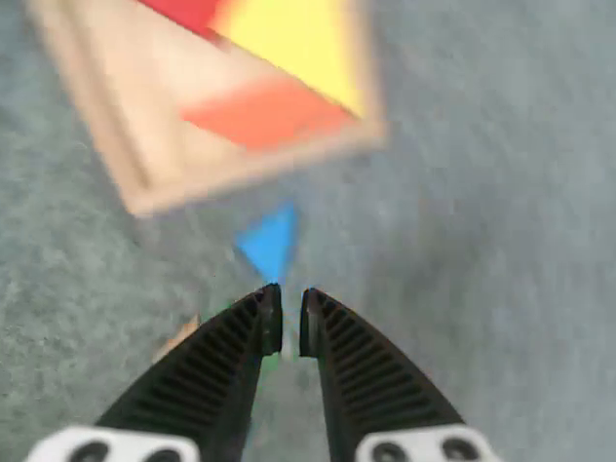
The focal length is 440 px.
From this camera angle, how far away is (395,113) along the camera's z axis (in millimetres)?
209

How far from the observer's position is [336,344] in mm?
106

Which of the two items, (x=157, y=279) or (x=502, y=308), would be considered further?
(x=502, y=308)

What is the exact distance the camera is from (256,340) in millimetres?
107

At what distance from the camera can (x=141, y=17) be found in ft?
0.58

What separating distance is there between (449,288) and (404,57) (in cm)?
12.9

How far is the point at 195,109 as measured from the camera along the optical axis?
0.624 ft

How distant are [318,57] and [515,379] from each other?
0.24 m

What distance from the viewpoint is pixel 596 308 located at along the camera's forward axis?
277 millimetres

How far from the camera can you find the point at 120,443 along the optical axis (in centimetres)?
7.1

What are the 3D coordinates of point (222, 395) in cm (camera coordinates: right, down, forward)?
(-1.7, 3.2, 8.7)

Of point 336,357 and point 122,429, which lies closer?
point 122,429

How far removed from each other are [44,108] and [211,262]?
3.81 inches

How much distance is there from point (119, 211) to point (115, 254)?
0.071 ft

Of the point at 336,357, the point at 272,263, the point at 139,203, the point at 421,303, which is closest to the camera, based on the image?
the point at 336,357

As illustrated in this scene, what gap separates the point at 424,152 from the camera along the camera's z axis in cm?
21.9

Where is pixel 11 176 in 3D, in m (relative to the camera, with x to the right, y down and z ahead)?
(-0.127, -0.023, 0.192)

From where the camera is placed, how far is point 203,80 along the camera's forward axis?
0.615ft

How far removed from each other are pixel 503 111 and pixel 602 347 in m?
0.18

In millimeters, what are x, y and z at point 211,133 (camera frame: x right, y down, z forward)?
(-42, -43, 196)

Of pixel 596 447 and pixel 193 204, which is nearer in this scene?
pixel 193 204

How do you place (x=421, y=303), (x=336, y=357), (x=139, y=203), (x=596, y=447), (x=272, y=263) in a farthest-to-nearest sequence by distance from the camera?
(x=596, y=447)
(x=421, y=303)
(x=272, y=263)
(x=139, y=203)
(x=336, y=357)

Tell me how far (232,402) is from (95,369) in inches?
7.00
